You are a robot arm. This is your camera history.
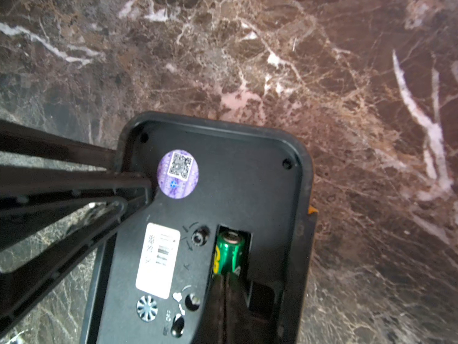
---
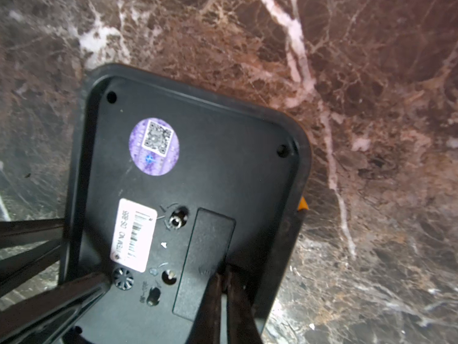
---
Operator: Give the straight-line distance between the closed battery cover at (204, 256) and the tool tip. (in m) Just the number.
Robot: 0.015
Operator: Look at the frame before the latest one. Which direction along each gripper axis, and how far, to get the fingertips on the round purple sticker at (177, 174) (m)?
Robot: 0.024 to the left, 0.038 up, 0.029 forward
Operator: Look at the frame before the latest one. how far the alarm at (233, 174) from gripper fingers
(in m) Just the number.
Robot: 0.047
